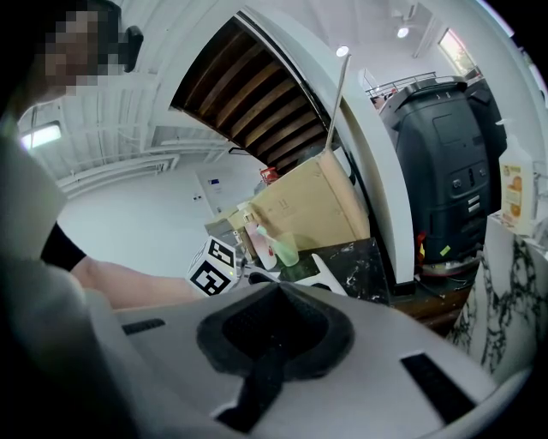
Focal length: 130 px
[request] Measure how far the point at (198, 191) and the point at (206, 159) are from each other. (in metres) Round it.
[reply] ~0.9 m
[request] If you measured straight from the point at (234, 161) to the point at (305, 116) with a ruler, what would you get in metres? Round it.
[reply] ~2.5 m
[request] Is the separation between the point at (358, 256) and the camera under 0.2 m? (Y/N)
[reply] N
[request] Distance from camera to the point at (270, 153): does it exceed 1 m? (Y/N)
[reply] Y
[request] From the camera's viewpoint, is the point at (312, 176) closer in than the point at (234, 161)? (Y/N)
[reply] Y
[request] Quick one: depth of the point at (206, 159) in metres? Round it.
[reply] ~2.7 m
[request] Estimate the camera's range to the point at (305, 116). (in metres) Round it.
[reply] ~1.6 m
